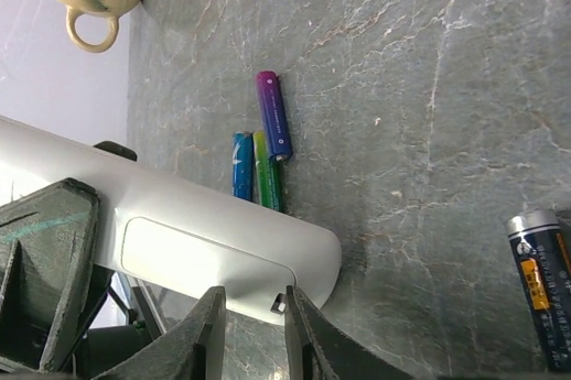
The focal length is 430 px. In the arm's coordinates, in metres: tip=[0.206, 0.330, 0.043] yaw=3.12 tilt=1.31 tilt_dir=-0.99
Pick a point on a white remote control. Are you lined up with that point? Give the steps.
White remote control: pixel (184, 237)
Where the gripper would land if lowered straight down: (252, 296)
Gap right in the picture ≈ -0.002 m
Gap up in the picture ≈ 0.020 m
Picture right, in the arm's axes = (cos(yaw), sin(yaw)) = (cos(3.12), sin(3.12)) = (-1.000, 0.022)
Picture up, in the arm's axes = (-sin(yaw), cos(yaw)) = (-0.022, -1.000)
Move = gap right × picture right + gap up × picture up = -0.002 × (-1.000, 0.022) + 0.020 × (-0.022, -1.000) = (0.002, -0.020) m
New position = tip + move = (0.206, 0.330) + (0.002, -0.020) = (0.208, 0.310) m
Length of the move = √(0.002² + (-0.020)²) = 0.02010 m
Lined up (within 0.02 m)? 0.02010 ≥ 0.02, so no
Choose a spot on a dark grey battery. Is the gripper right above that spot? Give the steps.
Dark grey battery: pixel (563, 323)
Where the gripper would land if lowered straight down: (252, 296)
Gap right in the picture ≈ 0.086 m
Gap up in the picture ≈ -0.001 m
Picture right, in the arm's axes = (cos(yaw), sin(yaw)) = (cos(3.12), sin(3.12)) = (-1.000, 0.022)
Picture up, in the arm's axes = (-sin(yaw), cos(yaw)) = (-0.022, -1.000)
Move = gap right × picture right + gap up × picture up = 0.086 × (-1.000, 0.022) + (-0.001) × (-0.022, -1.000) = (-0.086, 0.003) m
New position = tip + move = (0.206, 0.330) + (-0.086, 0.003) = (0.120, 0.333) m
Length of the move = √((-0.086)² + 0.003²) = 0.086 m
Lined up (within 0.02 m)? 0.086 ≥ 0.02, so no
